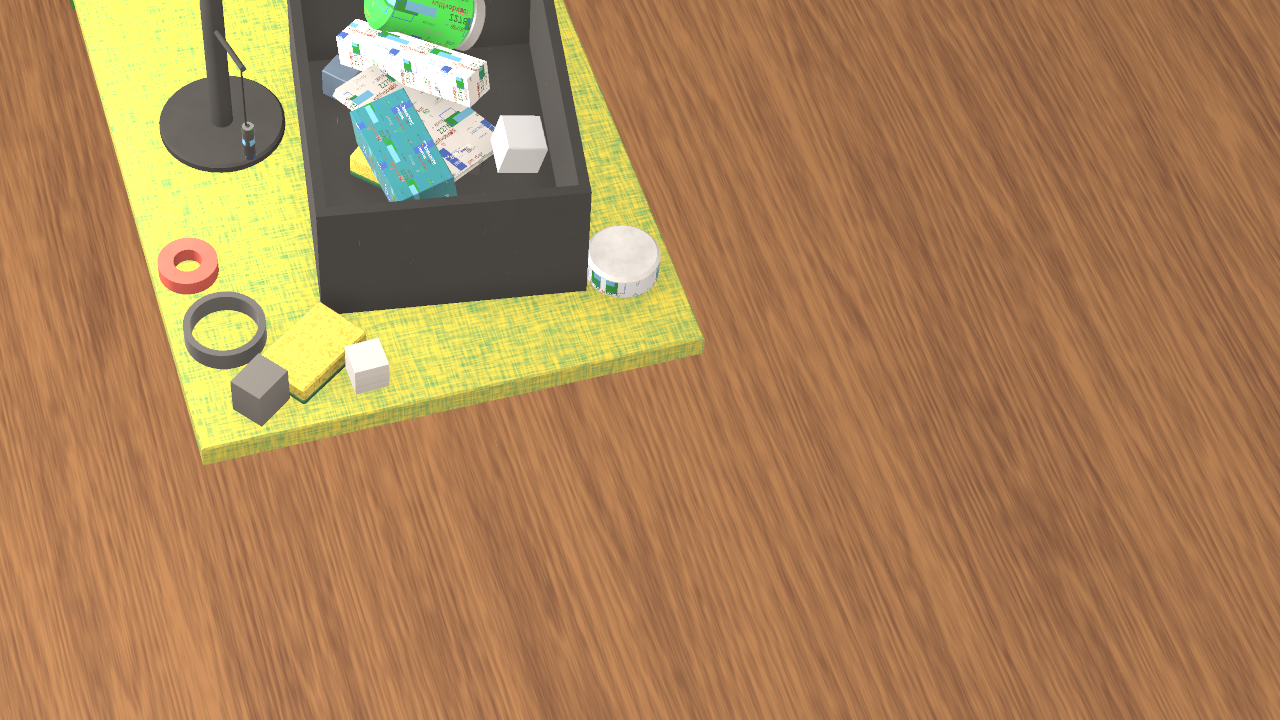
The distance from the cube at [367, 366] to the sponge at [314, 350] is 0.07 m.
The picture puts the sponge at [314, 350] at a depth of 3.24 m.
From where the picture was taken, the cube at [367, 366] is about 3.21 m away.
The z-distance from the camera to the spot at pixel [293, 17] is 3.35 m.
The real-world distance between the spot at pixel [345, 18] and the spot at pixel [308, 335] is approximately 0.45 m.
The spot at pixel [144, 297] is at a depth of 4.51 m.
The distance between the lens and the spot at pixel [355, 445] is 4.36 m.
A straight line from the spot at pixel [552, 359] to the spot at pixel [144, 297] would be 1.40 m long.
